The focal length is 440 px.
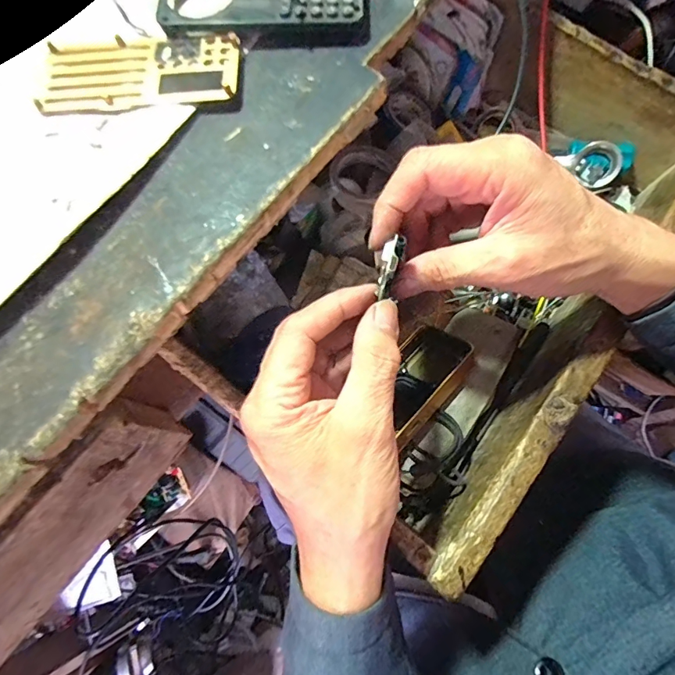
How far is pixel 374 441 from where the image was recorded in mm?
196

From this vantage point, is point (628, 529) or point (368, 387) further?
point (628, 529)

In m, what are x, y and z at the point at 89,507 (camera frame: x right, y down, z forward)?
(-0.170, 0.117, 0.300)

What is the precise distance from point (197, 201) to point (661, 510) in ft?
1.396

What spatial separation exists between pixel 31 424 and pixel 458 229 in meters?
0.246

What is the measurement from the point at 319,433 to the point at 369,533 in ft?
0.161

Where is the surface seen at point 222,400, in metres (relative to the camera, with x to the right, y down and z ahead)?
(-0.072, 0.039, 0.273)

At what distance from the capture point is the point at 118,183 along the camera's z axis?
0.699ft

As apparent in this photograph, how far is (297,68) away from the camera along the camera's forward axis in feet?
0.766

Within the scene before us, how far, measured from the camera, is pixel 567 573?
13.55 inches

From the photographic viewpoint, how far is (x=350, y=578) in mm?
201

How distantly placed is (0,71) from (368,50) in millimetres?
198

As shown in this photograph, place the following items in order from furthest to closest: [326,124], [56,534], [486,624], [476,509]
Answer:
[486,624] → [56,534] → [476,509] → [326,124]

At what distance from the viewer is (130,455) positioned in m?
0.304

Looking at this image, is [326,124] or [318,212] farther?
[318,212]

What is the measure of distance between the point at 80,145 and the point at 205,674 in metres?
0.928

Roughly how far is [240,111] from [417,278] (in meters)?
0.128

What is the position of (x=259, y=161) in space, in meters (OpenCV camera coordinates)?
(-0.039, -0.088, 0.218)

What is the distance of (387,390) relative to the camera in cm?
20.1

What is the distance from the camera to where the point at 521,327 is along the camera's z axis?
381 mm

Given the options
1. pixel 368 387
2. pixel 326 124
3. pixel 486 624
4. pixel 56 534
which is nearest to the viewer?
pixel 368 387

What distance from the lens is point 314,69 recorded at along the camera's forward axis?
233mm

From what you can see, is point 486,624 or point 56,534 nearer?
point 56,534
